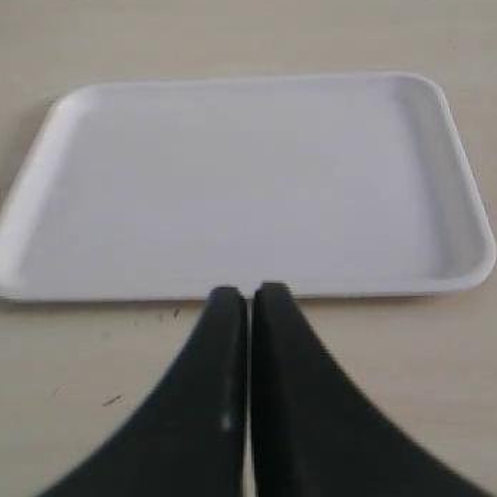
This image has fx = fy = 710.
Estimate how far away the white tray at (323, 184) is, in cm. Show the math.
True size ≈ 26.1 cm
Edges: (9, 195), (473, 181)
Size in the image = √((473 - 9)² + (195 - 181)²) = 464 px
Distance from the camera = focal length · true size / size in the image = 710 · 26.1 / 464 = 39.9 cm
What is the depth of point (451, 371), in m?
0.30
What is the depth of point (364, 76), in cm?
47.8
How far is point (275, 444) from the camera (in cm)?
7.7
